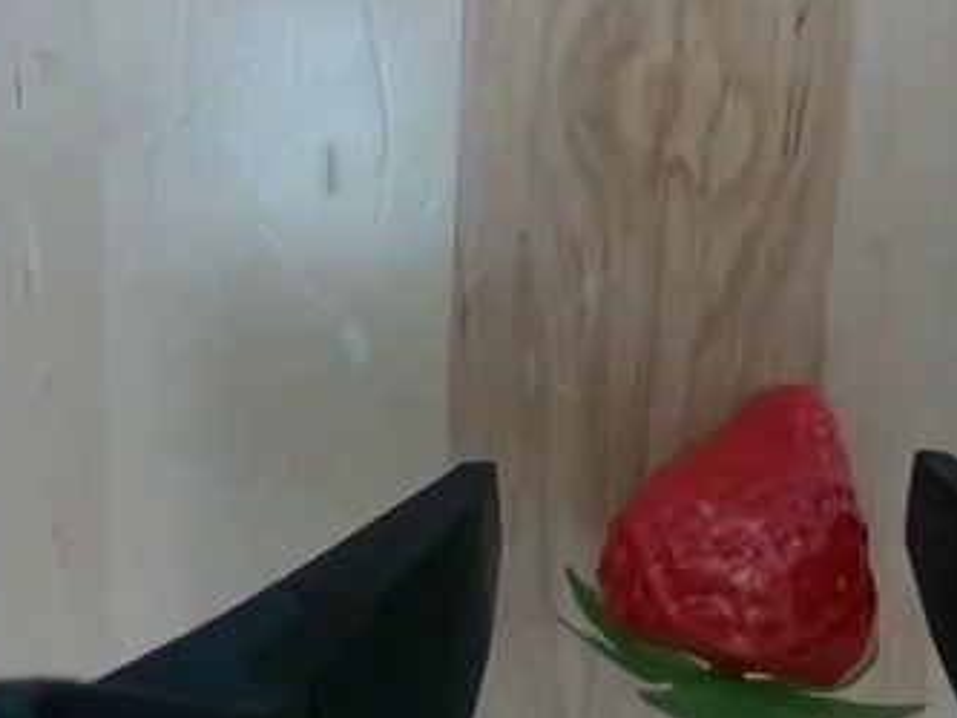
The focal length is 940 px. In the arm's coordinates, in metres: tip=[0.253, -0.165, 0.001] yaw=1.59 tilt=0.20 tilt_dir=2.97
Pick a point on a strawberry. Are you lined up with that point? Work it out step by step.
Strawberry: at (745, 541)
Spot straight below the gripper: (699, 500)
Error right in the picture ~ 0.002 m
Error up in the picture ~ 0.001 m
Picture right, in the arm's axes = (cos(yaw), sin(yaw)) = (cos(1.59), sin(1.59)) = (-0.019, 1.000)
Picture up, in the arm's axes = (-sin(yaw), cos(yaw)) = (-1.000, -0.019)
Move = error right * picture right + error up * picture up = 0.002 * (-0.019, 1.000) + 0.001 * (-1.000, -0.019) = (-0.001, 0.002) m
New position = tip + move = (0.253, -0.165) + (-0.001, 0.002) = (0.252, -0.163) m
Distance to move = sqrt((-0.001)**2 + 0.002**2) = 0.002 m
Lined up (within 0.02 m)? 0.002 < 0.02, so yes
